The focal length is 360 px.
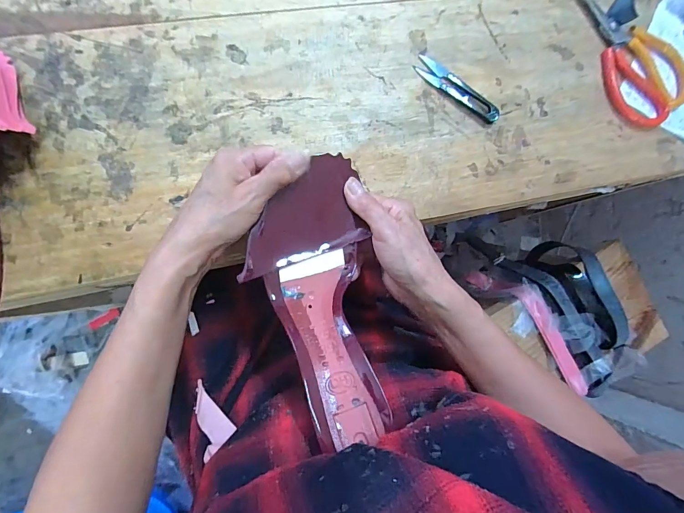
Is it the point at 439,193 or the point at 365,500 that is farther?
the point at 439,193

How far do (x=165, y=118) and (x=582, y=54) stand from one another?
476mm

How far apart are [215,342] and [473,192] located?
1.118 feet

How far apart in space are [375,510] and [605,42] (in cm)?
54.7

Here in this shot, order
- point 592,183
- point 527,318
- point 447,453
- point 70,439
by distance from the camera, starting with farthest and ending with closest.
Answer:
point 527,318, point 592,183, point 70,439, point 447,453

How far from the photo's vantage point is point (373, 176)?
1.231 ft

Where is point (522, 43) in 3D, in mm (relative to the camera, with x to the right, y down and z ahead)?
(209, -247, 416)

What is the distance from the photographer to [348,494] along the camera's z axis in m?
0.173

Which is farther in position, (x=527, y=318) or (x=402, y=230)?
(x=527, y=318)

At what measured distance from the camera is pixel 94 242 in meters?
0.330

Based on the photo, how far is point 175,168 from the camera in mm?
346

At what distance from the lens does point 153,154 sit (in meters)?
0.343

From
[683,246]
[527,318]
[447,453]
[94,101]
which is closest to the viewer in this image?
[447,453]

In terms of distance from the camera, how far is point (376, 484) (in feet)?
0.561

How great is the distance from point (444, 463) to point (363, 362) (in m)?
0.101

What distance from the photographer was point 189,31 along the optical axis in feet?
1.176

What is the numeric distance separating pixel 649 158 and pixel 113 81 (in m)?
0.600

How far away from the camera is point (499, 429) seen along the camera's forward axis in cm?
20.0

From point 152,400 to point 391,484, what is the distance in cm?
18.1

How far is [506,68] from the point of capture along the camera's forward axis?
1.351 ft

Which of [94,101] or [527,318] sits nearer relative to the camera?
[94,101]

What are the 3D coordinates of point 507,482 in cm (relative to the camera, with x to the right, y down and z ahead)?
(8.0, 11.0, 17.5)

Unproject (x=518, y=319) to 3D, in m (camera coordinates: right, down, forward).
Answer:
(0.293, 0.105, 0.597)
